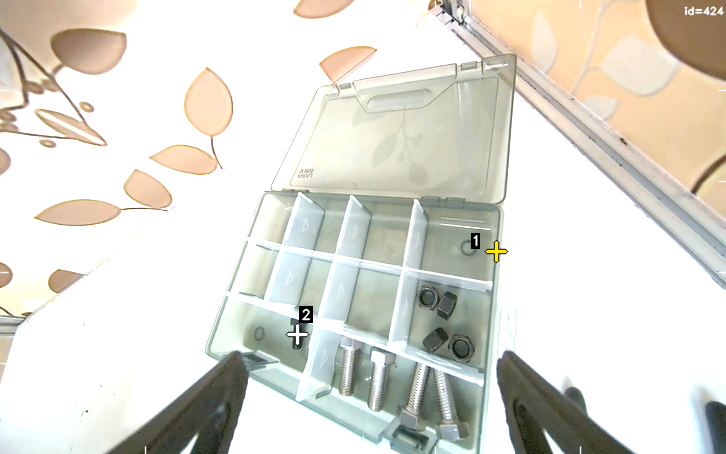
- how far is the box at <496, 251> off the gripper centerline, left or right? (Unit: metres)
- 0.105 m right
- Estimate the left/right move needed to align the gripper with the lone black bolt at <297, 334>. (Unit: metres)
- 0.083 m left
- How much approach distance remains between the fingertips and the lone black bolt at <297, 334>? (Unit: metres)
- 0.146 m
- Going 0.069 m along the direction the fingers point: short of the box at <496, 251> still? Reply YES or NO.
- YES
